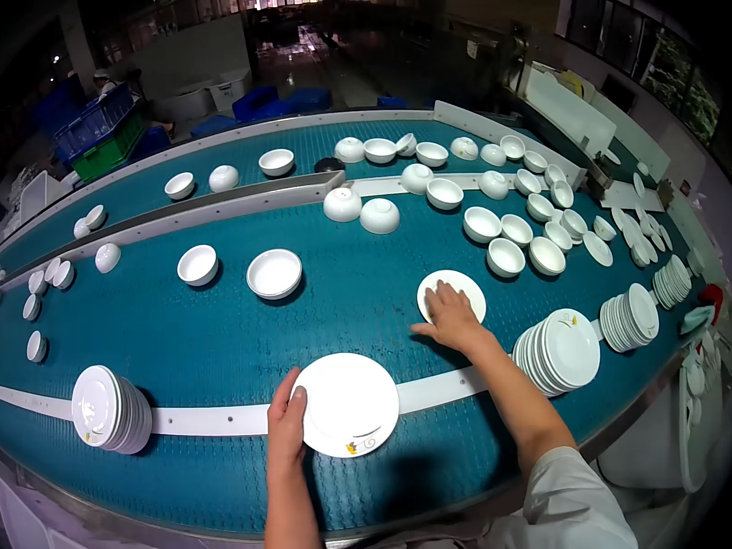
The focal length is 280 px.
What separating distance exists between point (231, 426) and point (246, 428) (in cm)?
3.1

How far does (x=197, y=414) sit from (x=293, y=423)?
0.832ft

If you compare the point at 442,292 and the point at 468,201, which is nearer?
the point at 442,292

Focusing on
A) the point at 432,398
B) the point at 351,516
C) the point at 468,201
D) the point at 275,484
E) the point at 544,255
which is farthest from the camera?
the point at 468,201

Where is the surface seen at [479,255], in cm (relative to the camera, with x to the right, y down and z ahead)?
(28.6, -4.9, 67.2)

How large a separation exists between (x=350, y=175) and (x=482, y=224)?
0.399 m

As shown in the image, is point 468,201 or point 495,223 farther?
point 468,201

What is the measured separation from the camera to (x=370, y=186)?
2.521 feet

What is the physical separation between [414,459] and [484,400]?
17.5cm

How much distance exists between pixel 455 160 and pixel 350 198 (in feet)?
1.457

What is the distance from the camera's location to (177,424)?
1.291ft

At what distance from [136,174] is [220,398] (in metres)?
0.998

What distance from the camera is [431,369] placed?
50.6cm

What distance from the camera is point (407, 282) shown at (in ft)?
2.015

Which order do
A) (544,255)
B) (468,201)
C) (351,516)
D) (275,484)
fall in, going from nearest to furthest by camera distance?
(275,484) < (351,516) < (544,255) < (468,201)

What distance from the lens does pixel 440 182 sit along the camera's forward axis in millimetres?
734

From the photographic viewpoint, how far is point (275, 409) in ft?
1.106

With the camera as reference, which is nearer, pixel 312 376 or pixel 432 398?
pixel 312 376

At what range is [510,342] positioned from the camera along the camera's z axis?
0.539 m

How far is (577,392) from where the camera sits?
0.461 metres

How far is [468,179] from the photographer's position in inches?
32.52

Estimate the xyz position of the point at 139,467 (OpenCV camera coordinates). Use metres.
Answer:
(-0.439, 0.381, 0.320)

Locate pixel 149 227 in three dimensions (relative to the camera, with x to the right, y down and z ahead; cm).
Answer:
(-62.8, -14.6, 64.4)
